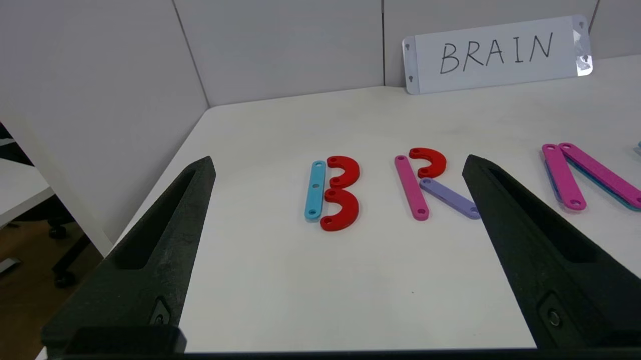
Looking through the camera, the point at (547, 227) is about 3.5 inches away.
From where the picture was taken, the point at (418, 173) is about 16.6 inches away.
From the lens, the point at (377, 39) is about 24.9 inches away.
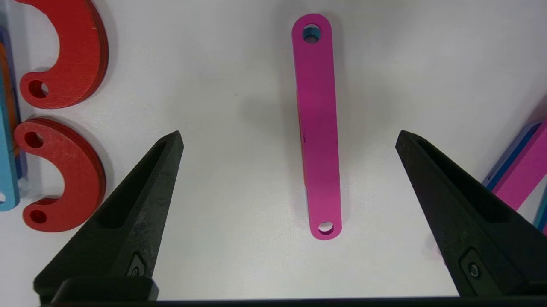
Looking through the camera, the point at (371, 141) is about 6.5 inches away.
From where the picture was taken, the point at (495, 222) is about 3.0 inches away.
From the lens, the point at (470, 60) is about 6.0 inches away.
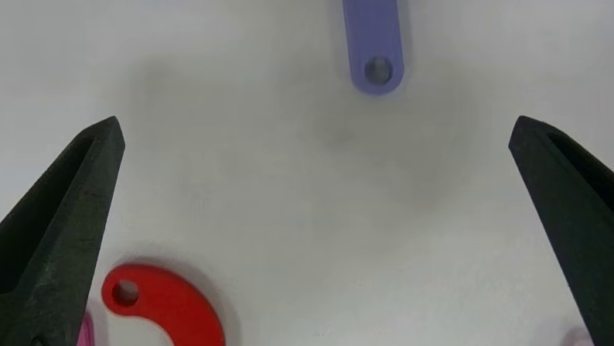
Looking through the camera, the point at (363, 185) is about 7.3 inches away.
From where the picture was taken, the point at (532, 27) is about 7.2 inches away.
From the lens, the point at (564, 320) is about 7.7 inches away.
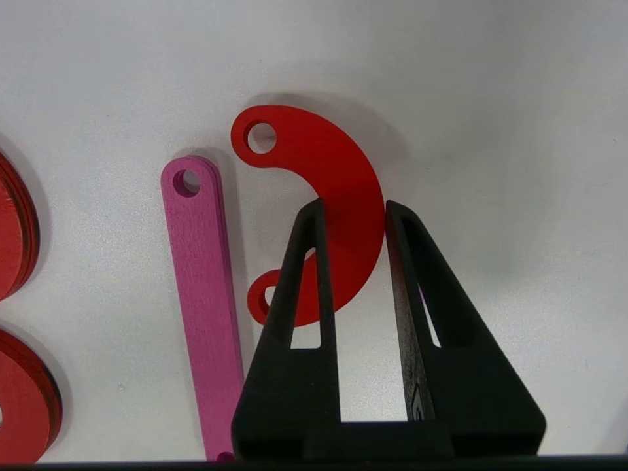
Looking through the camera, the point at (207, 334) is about 6.1 inches away.
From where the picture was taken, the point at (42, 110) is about 5.7 inches away.
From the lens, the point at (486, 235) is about 5.5 inches away.
